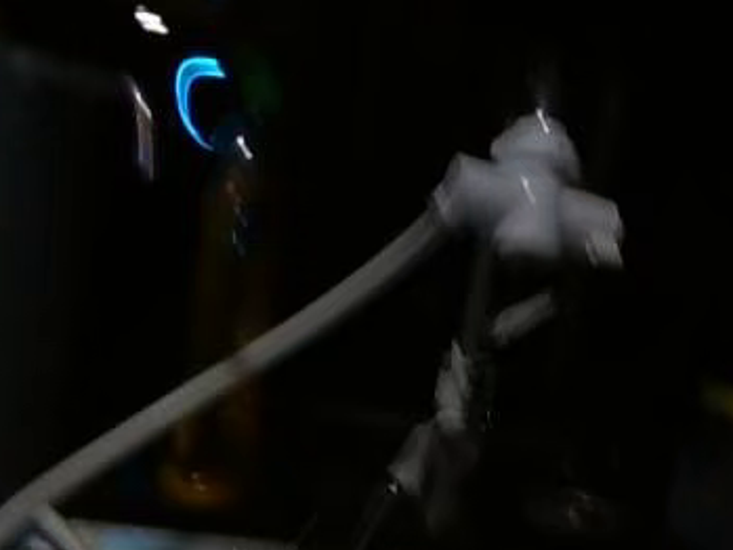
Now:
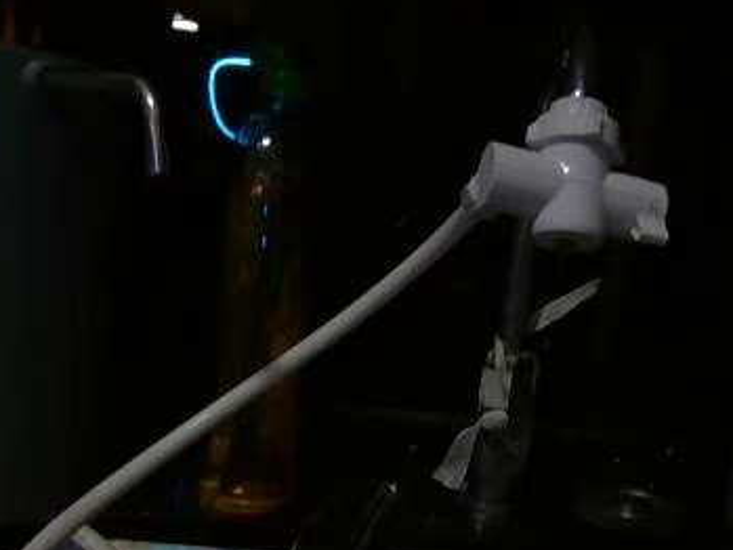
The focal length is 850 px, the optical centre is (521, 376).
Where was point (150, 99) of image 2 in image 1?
[140, 102]
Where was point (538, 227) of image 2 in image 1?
[498, 236]
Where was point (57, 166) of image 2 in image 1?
[40, 158]
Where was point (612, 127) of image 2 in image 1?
[570, 146]
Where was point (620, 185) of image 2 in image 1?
[575, 200]
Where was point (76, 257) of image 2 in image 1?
[53, 246]
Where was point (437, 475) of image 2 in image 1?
[391, 471]
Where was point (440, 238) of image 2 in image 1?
[406, 245]
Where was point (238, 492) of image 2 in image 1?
[195, 477]
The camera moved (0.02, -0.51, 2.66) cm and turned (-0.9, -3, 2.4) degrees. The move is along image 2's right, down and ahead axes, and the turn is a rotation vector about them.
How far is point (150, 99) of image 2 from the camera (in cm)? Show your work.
In image 1: (140, 102)
Lens distortion: small
Corrected for the turn = (140, 102) rotated by (0.9, 3, -2.4) degrees = (179, 108)
Parallax in x = 179 - 150 = 29 px
Pixels from centre = 179 - 521 = -342 px
Depth = (focal length * move right - pixels from centre * move ahead) / parallax = (850 * 0.02 - (-342) * 2.66) / 29 = (17 - (-909.72)) / 29 = 926.72 / 29 = 32.0 cm
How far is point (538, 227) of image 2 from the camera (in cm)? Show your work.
In image 1: (498, 236)
Lens distortion: small
Corrected for the turn = (498, 236) rotated by (0.9, 3, -2.4) degrees = (536, 222)
Parallax in y = 222 - 227 = -5 px, too small to triangulate
Estimated depth ~ 35.0 cm
